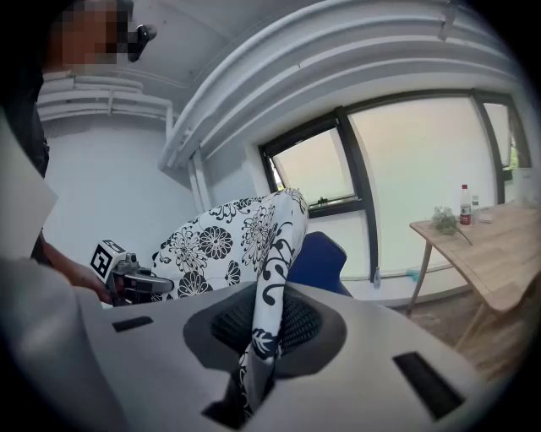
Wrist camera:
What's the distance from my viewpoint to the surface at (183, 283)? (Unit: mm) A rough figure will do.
Around 211 millimeters.

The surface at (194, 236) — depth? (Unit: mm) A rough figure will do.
Around 251 millimeters.

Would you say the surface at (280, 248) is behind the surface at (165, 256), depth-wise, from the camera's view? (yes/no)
No.

